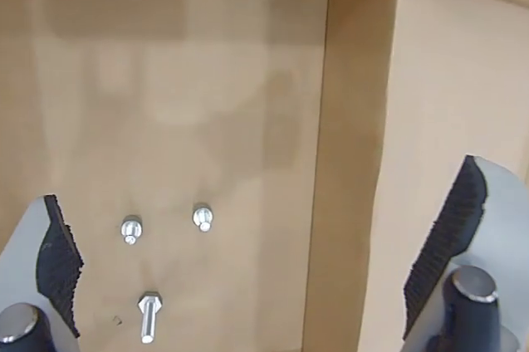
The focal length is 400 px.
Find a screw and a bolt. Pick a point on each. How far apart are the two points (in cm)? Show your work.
Screw: pixel (131, 229), depth ≈ 24.3 cm
Bolt: pixel (149, 302), depth ≈ 26.3 cm
Offset across the image ≈ 5.1 cm
Depth offset = 26.3 - 24.3 = 2.0 cm
Distance = sqrt(offset across the image^2 + depth offset^2) = sqrt(5.1^2 + 2.0^2) = 5.5 cm
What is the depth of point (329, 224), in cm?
25.8
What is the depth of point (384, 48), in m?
0.197
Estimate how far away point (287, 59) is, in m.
0.244
